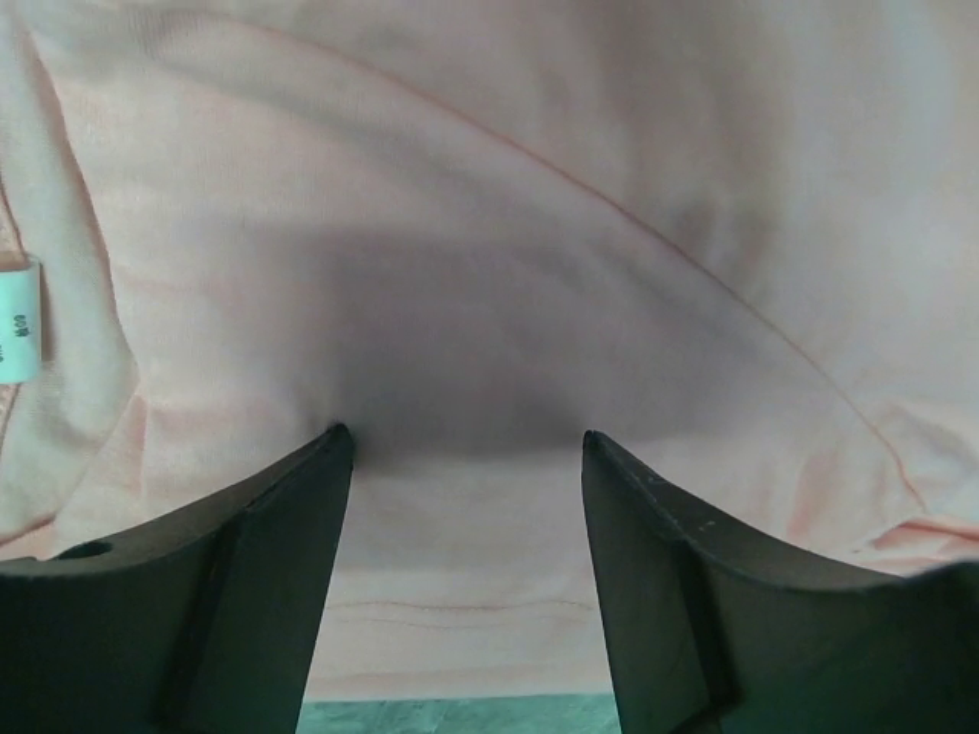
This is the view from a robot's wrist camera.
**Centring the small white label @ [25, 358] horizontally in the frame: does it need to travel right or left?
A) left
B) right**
B

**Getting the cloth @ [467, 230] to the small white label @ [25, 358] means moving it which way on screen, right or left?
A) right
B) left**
B

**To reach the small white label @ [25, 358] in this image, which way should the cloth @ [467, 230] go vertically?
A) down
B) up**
A

